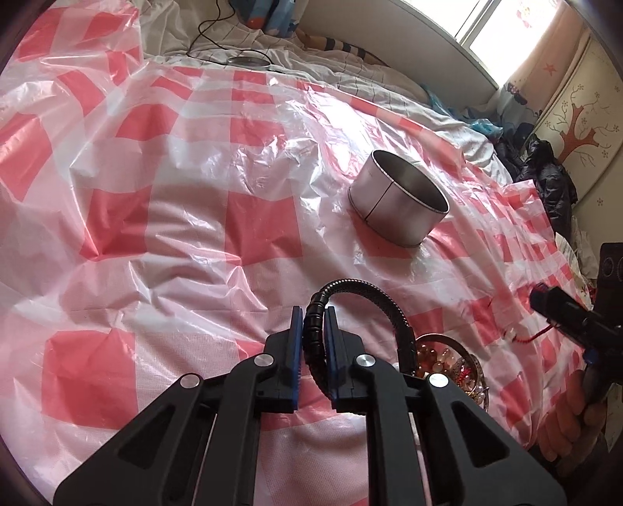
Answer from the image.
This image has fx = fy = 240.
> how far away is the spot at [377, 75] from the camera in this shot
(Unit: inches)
Maybe 26.6 in.
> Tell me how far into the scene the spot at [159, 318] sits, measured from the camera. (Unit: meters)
Somewhere near 0.107 m.
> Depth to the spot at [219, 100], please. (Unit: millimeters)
Maybe 237 mm.
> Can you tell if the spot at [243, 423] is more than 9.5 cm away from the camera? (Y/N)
N.
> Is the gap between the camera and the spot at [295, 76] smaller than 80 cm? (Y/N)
Y.
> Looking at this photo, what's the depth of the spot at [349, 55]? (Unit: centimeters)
About 66.2 cm.
